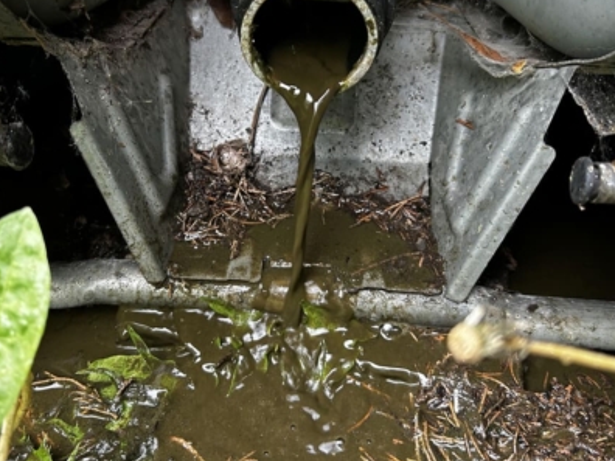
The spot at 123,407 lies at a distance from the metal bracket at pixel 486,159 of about 7 inches.
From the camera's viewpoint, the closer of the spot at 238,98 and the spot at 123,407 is the spot at 123,407.
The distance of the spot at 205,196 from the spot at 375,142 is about 3 inches.
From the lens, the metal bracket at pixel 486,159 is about 17 inches away.
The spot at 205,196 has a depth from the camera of 19 inches.
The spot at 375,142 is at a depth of 20 inches.
